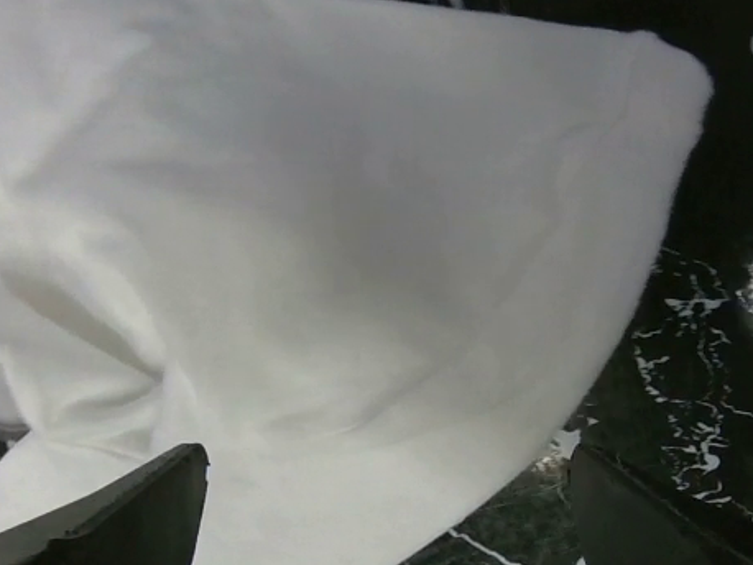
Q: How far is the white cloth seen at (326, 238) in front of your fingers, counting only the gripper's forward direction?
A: Around 59 millimetres forward.
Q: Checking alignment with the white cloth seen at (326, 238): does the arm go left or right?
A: Hmm, left.
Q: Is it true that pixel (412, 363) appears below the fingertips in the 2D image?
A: No.
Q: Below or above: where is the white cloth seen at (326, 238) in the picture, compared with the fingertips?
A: The white cloth seen at (326, 238) appears above the fingertips in the picture.
